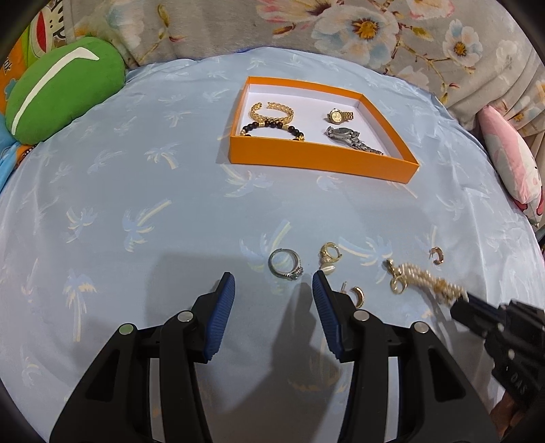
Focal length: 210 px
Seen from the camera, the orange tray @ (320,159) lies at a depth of 19 centimeters.
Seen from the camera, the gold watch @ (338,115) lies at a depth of 26 centimeters.
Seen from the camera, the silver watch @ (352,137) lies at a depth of 23 centimeters.
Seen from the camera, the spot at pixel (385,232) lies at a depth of 17 centimeters.
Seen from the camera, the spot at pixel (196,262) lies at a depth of 13 centimeters.
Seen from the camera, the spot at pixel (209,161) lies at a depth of 19 centimeters.
